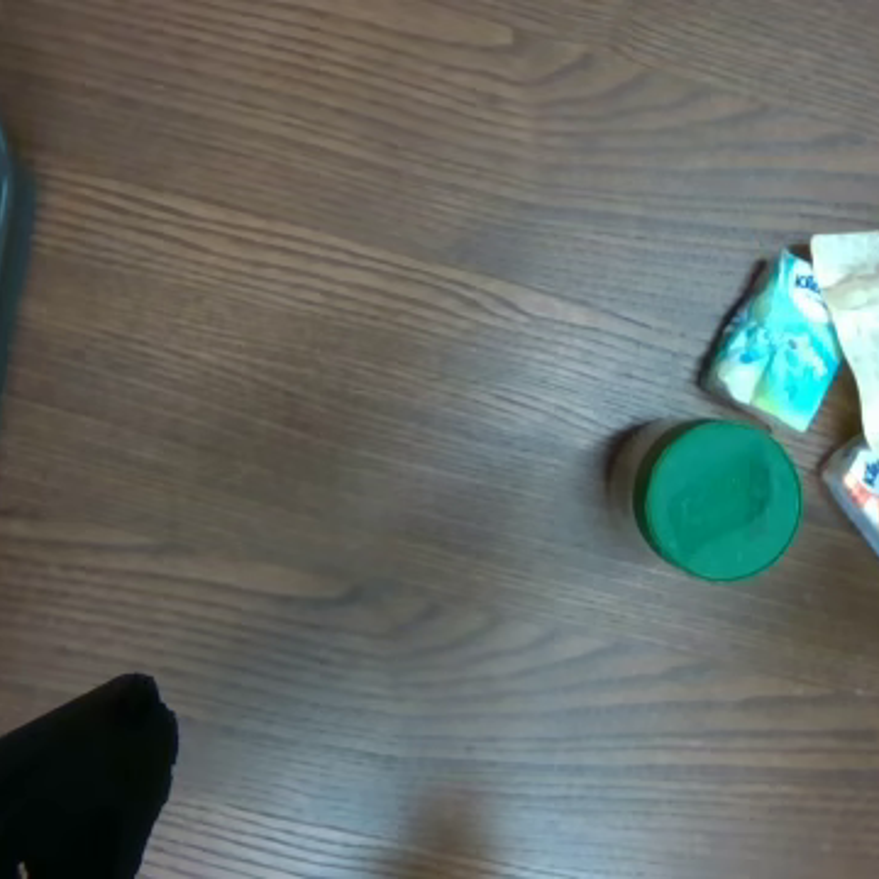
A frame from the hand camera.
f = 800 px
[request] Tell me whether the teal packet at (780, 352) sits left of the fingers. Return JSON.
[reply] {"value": false}
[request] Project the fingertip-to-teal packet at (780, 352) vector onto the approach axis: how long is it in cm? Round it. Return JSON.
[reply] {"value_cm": 28}
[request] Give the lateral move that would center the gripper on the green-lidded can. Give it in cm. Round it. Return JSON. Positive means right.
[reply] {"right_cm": 6}
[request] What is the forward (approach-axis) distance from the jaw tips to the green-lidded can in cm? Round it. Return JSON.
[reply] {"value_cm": 20}
